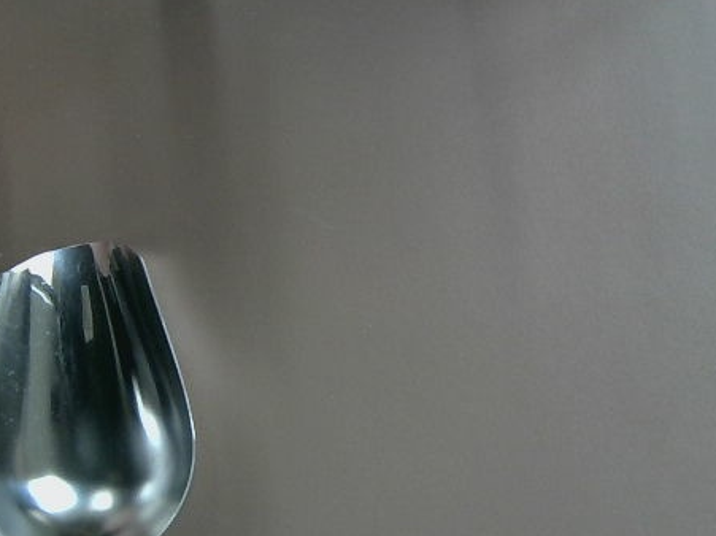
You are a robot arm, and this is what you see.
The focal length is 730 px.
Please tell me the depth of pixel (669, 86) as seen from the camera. Roughly 36.3cm.
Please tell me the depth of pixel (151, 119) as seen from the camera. Roughly 36.5cm.
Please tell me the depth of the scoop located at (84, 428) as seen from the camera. Roughly 33.8cm.
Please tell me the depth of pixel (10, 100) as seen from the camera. Roughly 36.5cm.
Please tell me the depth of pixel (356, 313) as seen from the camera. Roughly 36.3cm.
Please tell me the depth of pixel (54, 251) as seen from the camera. Roughly 35.4cm.
